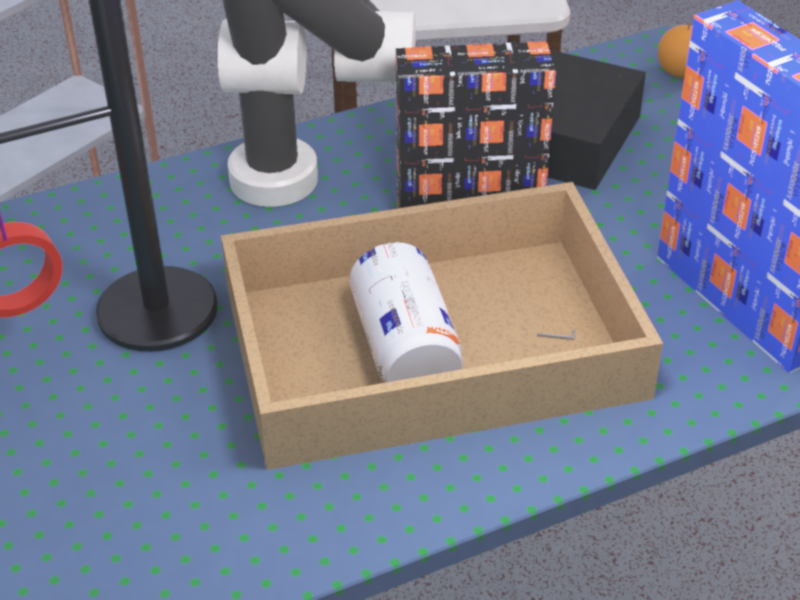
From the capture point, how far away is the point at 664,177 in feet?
5.181

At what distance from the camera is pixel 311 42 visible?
3.256 metres

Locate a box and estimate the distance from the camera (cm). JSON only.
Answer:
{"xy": [472, 120], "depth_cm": 140.1}

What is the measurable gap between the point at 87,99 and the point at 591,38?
1323 millimetres

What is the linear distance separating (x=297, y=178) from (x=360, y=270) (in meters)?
0.223

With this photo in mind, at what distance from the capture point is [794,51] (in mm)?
1220

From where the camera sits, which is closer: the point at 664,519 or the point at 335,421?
the point at 335,421

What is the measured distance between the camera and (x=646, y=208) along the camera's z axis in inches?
60.44

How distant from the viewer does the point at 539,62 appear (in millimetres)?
1381

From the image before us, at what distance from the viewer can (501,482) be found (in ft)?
4.039

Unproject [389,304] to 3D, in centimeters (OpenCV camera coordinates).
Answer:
(-1.0, 0.4, 129.2)

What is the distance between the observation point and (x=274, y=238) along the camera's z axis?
138.9 centimetres

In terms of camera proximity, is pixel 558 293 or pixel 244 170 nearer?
pixel 558 293

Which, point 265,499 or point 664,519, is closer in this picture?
point 265,499

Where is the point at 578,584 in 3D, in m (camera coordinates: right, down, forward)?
(0.273, 0.434, 2.055)

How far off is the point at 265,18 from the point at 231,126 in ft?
5.385

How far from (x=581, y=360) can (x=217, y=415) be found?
0.352 m

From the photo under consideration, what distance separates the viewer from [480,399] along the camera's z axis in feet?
4.102
